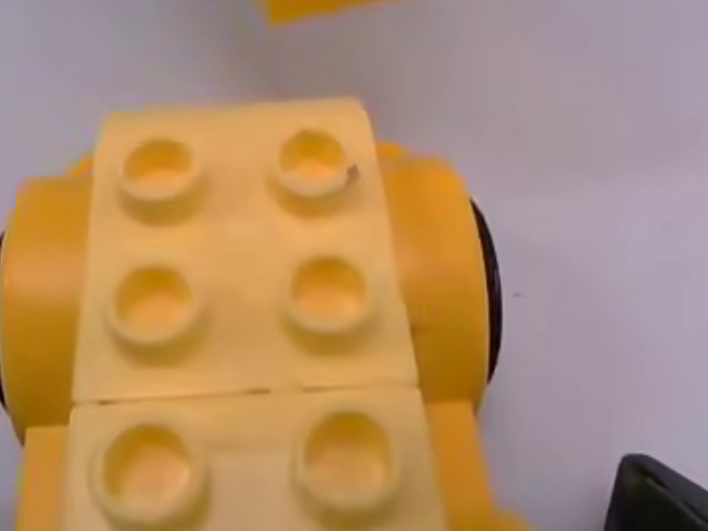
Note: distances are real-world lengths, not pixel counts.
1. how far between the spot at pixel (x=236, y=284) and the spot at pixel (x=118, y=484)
approximately 2.2 centimetres
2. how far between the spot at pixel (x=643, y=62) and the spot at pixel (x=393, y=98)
approximately 5.2 centimetres
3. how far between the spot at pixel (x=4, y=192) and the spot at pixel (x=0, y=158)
approximately 0.8 centimetres
